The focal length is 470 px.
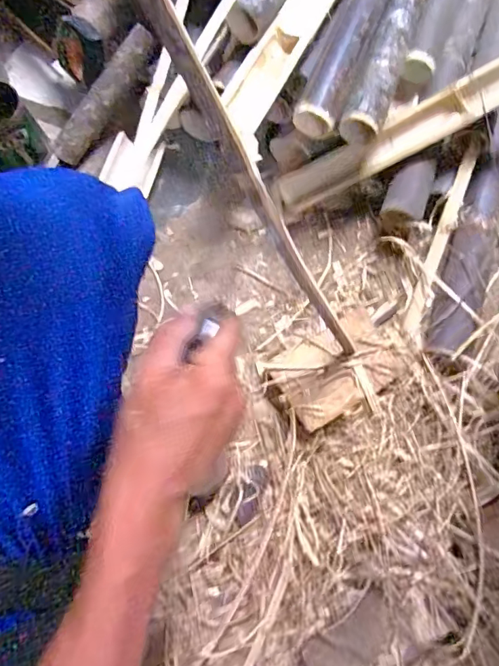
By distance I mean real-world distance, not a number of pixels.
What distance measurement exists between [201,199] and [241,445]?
40.7cm

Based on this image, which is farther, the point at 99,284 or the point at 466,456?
the point at 466,456

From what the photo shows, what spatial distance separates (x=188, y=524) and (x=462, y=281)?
1.657 ft

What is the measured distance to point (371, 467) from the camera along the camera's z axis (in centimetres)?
64.8

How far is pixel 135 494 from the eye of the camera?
324 mm

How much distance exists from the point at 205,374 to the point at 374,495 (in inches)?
15.55

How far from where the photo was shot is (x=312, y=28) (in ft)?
2.129

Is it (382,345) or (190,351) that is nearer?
(190,351)

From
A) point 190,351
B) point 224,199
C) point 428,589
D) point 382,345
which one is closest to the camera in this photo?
point 190,351

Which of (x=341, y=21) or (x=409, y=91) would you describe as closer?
(x=341, y=21)

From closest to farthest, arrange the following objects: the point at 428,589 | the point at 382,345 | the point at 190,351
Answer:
the point at 190,351, the point at 428,589, the point at 382,345

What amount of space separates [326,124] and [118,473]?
0.505 m

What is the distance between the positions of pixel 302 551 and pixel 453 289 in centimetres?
40.4

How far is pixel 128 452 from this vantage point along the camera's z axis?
0.328 meters

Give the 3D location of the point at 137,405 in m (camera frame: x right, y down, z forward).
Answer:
(-0.072, 0.045, 0.333)

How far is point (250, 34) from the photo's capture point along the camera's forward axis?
25.18 inches

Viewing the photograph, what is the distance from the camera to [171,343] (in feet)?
1.126

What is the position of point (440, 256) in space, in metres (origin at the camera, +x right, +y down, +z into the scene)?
(0.300, -0.122, 0.710)

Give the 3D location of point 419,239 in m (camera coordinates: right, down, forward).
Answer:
(0.283, -0.157, 0.751)

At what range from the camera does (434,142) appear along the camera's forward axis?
0.670 m

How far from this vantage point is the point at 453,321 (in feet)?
2.158

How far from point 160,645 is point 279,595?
0.522 ft

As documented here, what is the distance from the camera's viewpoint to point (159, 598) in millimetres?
659
